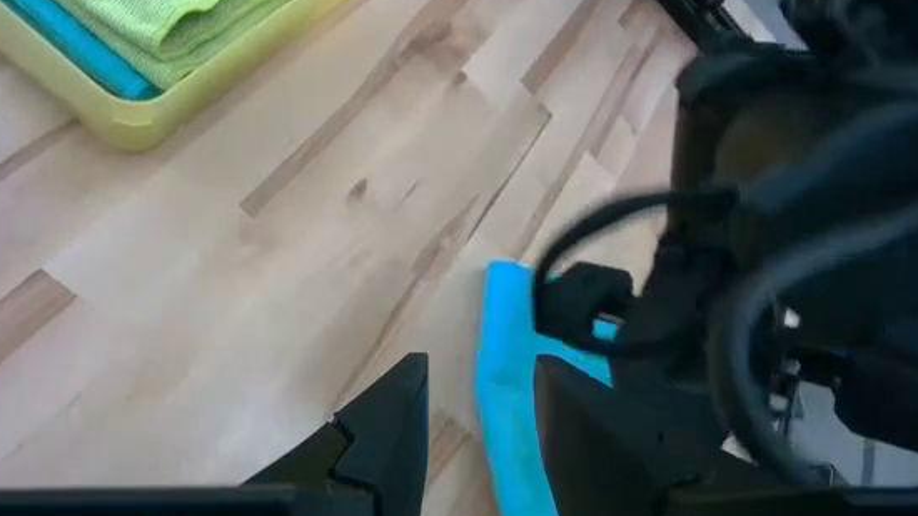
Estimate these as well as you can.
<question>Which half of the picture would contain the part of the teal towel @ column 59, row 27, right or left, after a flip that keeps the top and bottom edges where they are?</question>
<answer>right</answer>
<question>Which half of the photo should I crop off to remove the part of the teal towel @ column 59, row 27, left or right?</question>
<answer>left</answer>
